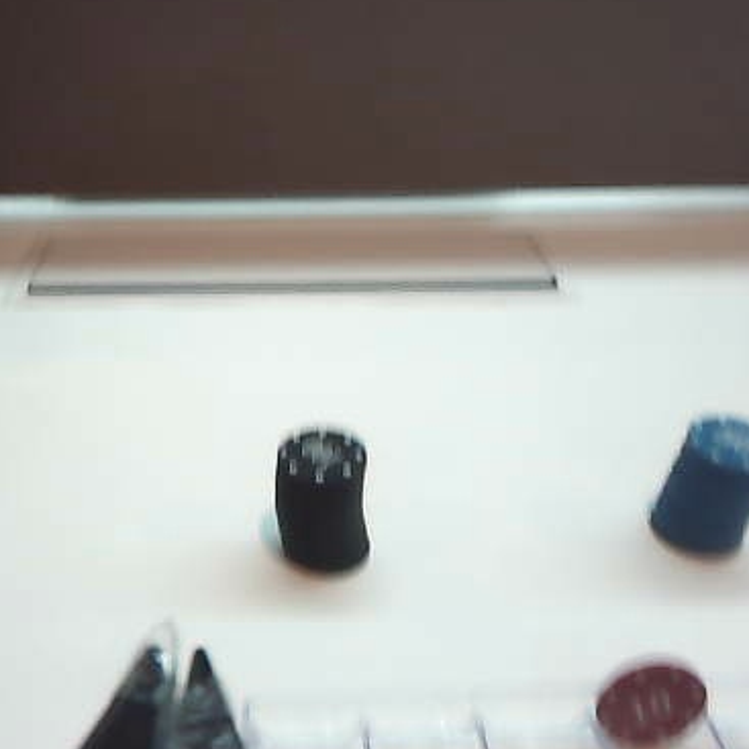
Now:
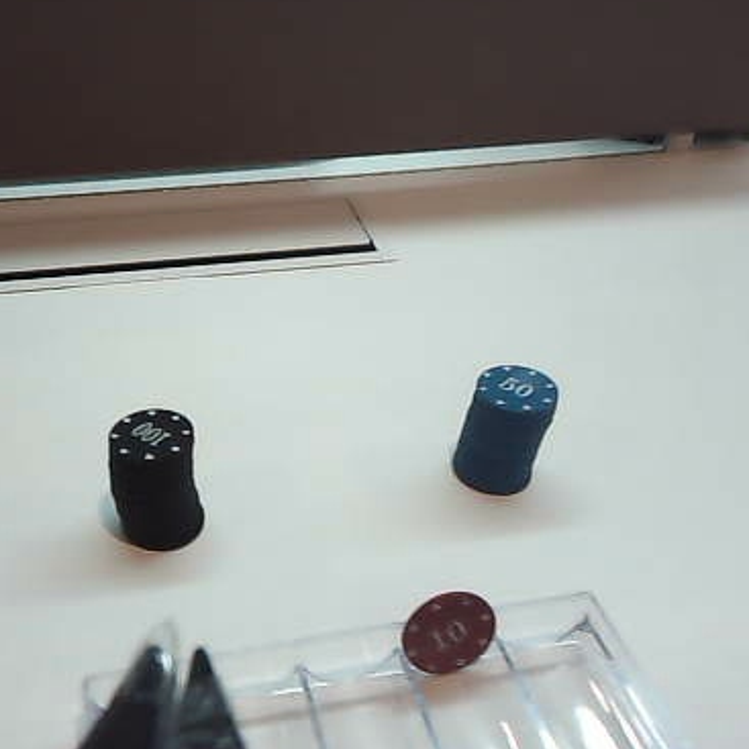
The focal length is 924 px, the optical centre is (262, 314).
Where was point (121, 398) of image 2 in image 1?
[288, 416]
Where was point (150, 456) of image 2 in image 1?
[319, 479]
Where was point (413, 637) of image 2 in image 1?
[610, 707]
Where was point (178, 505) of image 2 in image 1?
[343, 531]
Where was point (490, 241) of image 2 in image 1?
[690, 287]
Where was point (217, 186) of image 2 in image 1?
[389, 214]
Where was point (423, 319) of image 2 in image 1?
[613, 362]
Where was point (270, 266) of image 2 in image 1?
[444, 296]
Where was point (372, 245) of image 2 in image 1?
[555, 284]
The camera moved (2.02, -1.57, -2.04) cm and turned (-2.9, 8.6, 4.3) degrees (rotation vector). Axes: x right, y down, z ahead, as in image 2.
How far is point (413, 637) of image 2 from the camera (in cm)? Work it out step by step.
In image 1: (610, 707)
Lens distortion: small
Without the rotation = (610, 707) rotated by (2.9, -8.6, -4.3) degrees = (479, 617)
Parallax in x = 479 - 413 = 66 px
Pixels from centre = 479 - 262 = 217 px
Depth = (focal length * move right - pixels from centre * move ahead) / parallax = (924 * 2.02 - 217 * (-2.04)) / 66 = (1866.48 - (-442.68)) / 66 = 2309.16 / 66 = 35.0 cm
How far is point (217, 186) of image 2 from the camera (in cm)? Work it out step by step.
In image 1: (389, 214)
Lens distortion: small
Without the rotation = (389, 214) rotated by (2.9, -8.6, -4.3) degrees = (240, 163)
Parallax in x = 240 - 217 = 23 px
Pixels from centre = 240 - 262 = -22 px
Depth = (focal length * move right - pixels from centre * move ahead) / parallax = (924 * 2.02 - (-22) * (-2.04)) / 23 = (1866.48 - 44.88) / 23 = 1821.6 / 23 = 79.2 cm
